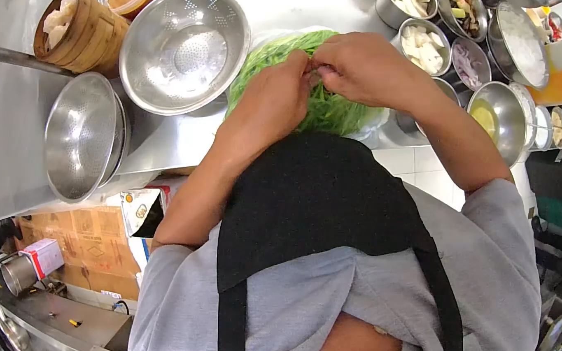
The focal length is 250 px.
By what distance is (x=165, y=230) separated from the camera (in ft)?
1.031

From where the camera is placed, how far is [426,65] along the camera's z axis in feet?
1.283

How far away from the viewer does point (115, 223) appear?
55.62 inches

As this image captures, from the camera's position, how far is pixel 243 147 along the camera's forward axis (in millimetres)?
256

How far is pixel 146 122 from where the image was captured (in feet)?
1.528

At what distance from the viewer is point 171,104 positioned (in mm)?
439

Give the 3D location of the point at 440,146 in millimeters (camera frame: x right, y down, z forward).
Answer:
(192, -36, 259)

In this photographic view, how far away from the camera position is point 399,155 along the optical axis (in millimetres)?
1397

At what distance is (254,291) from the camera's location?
183 millimetres

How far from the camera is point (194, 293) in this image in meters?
0.197
